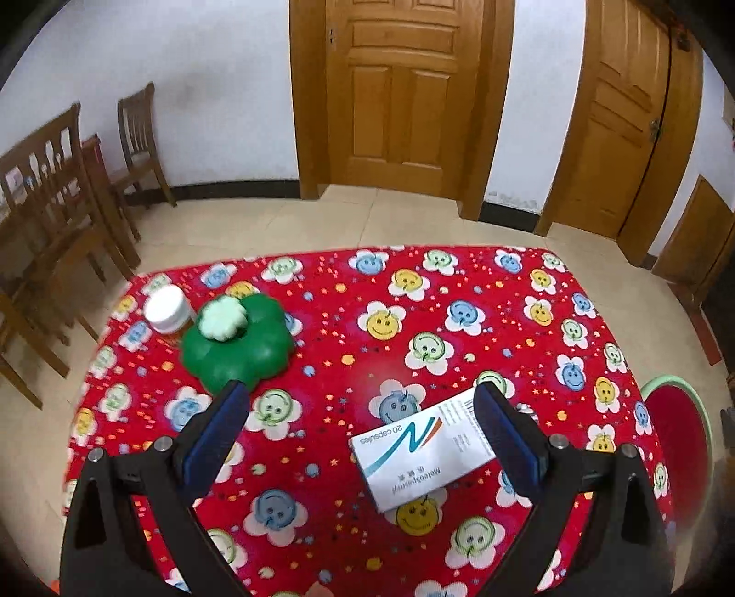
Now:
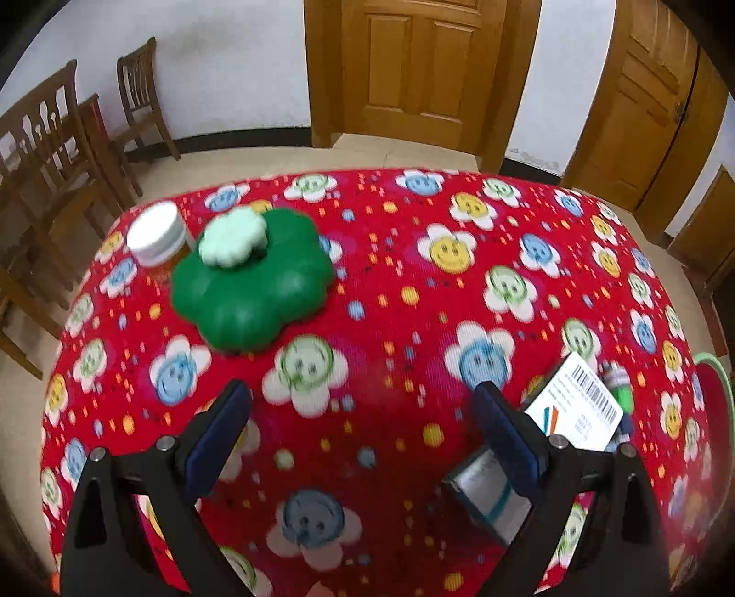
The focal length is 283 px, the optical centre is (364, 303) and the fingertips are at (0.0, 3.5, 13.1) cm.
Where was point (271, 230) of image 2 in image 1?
[250, 314]
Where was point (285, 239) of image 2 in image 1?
[260, 319]
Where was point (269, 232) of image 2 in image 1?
[248, 315]
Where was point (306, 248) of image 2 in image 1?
[274, 326]
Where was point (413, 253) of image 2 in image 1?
[353, 326]
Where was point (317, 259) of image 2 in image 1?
[282, 335]
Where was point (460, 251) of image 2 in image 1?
[391, 322]
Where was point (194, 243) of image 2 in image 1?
[195, 317]
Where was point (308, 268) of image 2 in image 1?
[275, 342]
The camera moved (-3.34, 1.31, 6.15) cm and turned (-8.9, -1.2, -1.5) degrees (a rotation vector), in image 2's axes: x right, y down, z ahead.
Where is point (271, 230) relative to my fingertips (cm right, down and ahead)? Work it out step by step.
Match in image 1: (250, 314)
Lens distortion: too large to triangulate
Depth: about 14.5 cm
Right of the camera: about -5.1 cm
Down from the camera: about -4.0 cm
Offset = (right, down, depth) - fingertips = (-5.1, -4.0, 14.5) - (0.0, 3.5, 13.1) = (-5.1, -7.5, 1.4) cm
Between the fingers? no
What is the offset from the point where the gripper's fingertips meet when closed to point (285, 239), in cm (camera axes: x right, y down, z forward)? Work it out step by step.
Match in image 1: (260, 319)
Lens distortion: too large to triangulate
Depth: about 14.3 cm
Right of the camera: about -4.2 cm
Down from the camera: about -3.4 cm
Offset = (right, down, depth) - fingertips = (-4.2, -3.4, 14.3) - (0.0, 3.5, 13.1) = (-4.2, -6.9, 1.2) cm
Between the fingers? no
